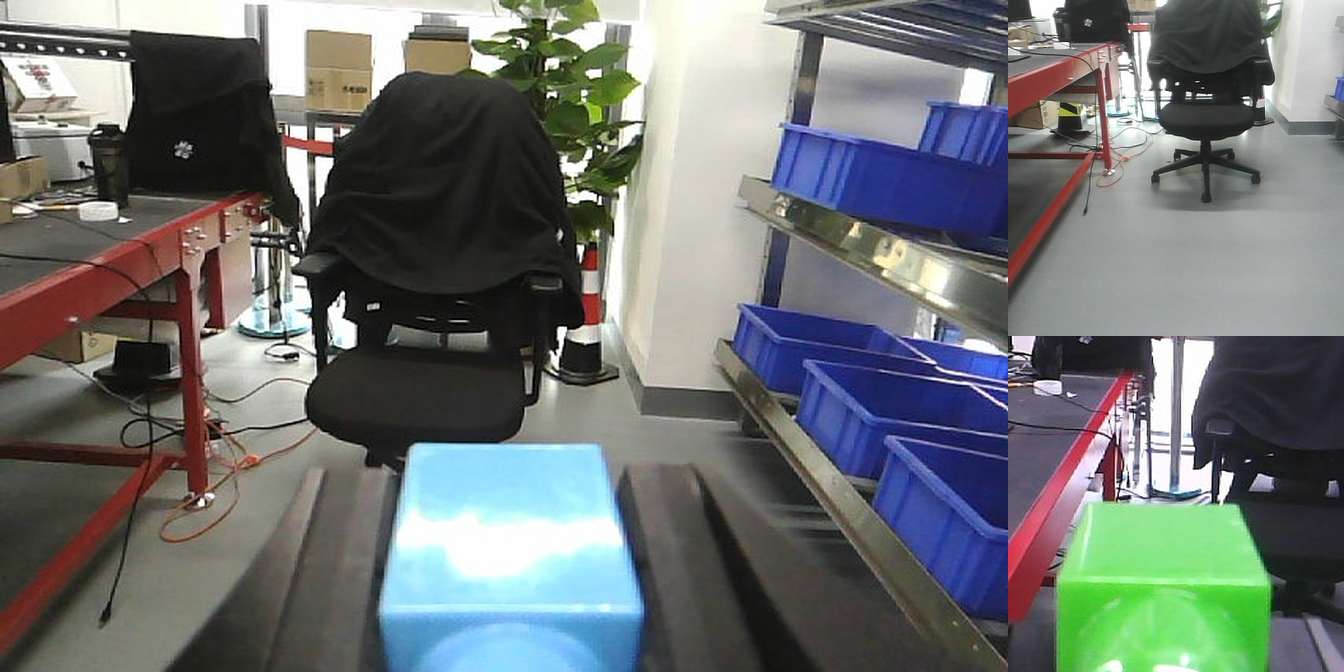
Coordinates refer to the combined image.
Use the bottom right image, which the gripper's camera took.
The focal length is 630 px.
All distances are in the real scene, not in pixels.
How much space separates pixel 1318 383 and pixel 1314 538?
509mm

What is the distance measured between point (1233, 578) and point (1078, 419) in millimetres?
1524

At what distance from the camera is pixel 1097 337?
84.61 inches

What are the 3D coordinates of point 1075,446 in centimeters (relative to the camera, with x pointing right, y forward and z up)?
(-22.2, 137.0, 12.7)

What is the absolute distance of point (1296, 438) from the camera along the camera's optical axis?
1.927 m

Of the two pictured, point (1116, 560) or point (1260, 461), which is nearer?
point (1116, 560)

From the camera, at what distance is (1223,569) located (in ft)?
0.315

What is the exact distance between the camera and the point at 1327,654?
0.337 feet

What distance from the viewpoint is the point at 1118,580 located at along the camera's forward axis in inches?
3.61

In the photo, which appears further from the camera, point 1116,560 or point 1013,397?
point 1013,397

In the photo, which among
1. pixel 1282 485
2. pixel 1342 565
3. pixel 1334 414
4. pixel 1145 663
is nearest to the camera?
pixel 1145 663

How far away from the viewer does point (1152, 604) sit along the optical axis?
90 millimetres

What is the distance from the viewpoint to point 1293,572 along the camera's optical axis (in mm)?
1669

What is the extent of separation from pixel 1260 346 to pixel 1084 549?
1.937 m

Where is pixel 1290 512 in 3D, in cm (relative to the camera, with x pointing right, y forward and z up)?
(33.8, 188.9, -2.4)

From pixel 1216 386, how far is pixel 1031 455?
0.855 m

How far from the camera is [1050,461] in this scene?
1.272 meters
